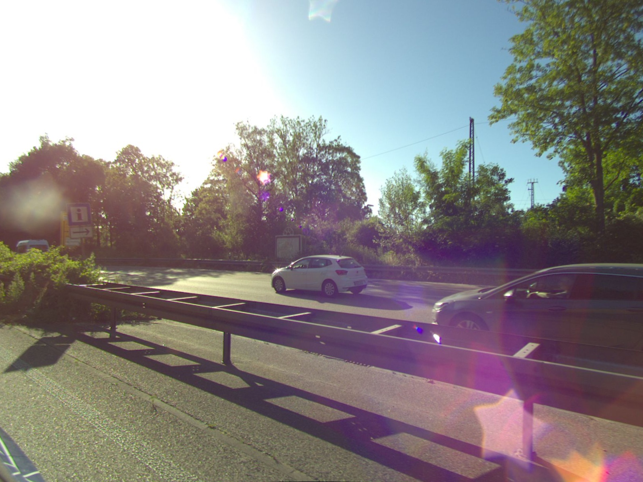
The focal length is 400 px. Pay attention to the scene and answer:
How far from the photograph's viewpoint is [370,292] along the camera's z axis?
12.9 m

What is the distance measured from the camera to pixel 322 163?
154ft

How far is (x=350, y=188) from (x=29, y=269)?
38619 mm

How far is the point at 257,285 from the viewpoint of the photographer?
18.8 meters

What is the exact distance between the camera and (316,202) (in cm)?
4206

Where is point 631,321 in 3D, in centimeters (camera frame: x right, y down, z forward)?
(416, 105, 542)

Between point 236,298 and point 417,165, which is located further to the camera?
point 417,165

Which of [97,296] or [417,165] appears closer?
[97,296]

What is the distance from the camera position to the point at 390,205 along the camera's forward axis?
22948mm

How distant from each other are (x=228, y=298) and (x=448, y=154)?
43.3ft

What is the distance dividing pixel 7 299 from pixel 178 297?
6.06 metres

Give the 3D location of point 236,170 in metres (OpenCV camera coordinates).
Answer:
(-7.00, -5.66, 33.24)

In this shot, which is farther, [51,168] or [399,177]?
[51,168]

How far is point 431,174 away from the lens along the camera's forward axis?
21.0m

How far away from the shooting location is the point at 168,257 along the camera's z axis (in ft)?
129

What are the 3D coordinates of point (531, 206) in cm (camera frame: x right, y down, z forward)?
(1812, -288, 3474)

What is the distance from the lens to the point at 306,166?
152 feet

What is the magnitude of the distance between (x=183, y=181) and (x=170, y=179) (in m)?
1.81

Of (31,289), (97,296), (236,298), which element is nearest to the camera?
(97,296)

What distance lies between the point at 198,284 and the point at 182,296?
4.92 meters

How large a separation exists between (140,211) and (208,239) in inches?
819

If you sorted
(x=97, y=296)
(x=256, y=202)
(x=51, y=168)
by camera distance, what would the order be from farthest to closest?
1. (x=51, y=168)
2. (x=256, y=202)
3. (x=97, y=296)

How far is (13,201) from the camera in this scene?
5345 centimetres
